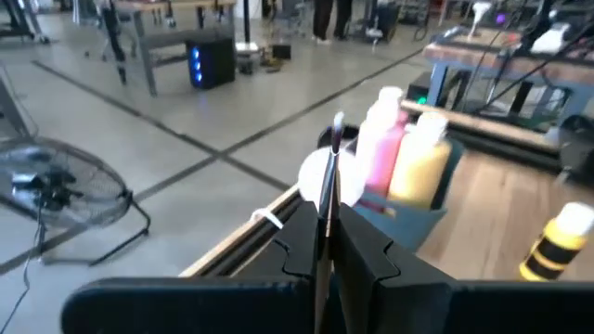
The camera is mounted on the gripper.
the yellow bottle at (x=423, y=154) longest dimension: 4.0 in
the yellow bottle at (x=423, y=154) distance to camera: 12.0 in
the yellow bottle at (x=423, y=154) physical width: 1.9 in
